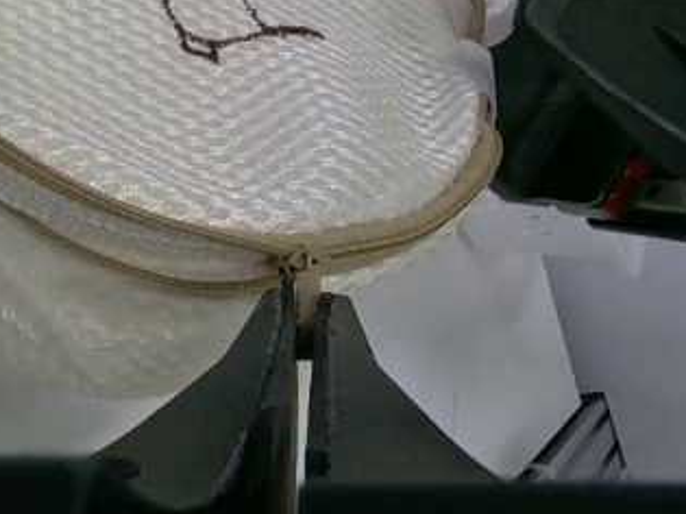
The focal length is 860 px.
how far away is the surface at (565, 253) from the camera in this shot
54.2 cm
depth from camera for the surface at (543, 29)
18.9 cm
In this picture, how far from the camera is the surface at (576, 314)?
75.6 cm
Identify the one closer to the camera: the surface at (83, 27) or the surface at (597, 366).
the surface at (83, 27)
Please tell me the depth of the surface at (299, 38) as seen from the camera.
18.7 cm
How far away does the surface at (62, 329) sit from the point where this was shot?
17.1 cm
